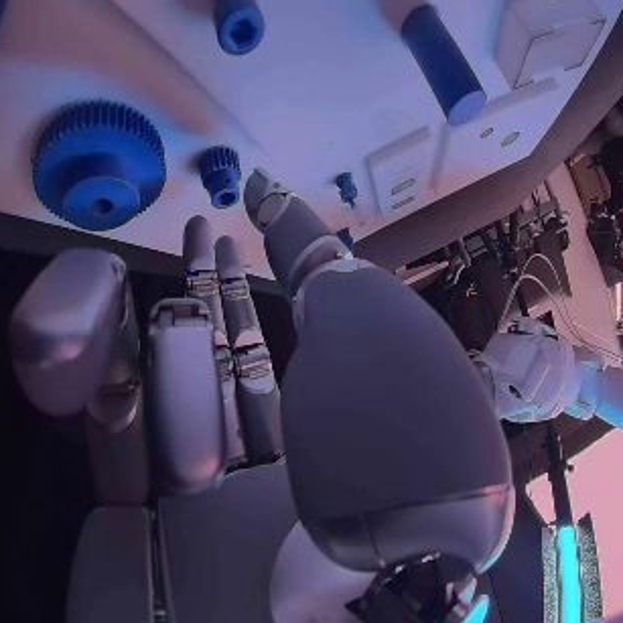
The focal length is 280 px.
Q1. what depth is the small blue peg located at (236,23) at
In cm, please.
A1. 5.4 centimetres

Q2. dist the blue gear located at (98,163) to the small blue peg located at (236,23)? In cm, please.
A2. 6.9 centimetres

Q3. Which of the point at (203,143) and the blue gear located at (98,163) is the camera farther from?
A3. The point at (203,143)

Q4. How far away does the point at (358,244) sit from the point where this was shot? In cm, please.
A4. 38.0 centimetres

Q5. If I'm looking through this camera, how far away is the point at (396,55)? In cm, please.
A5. 10.1 centimetres

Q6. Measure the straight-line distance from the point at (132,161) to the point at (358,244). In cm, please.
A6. 32.2 centimetres

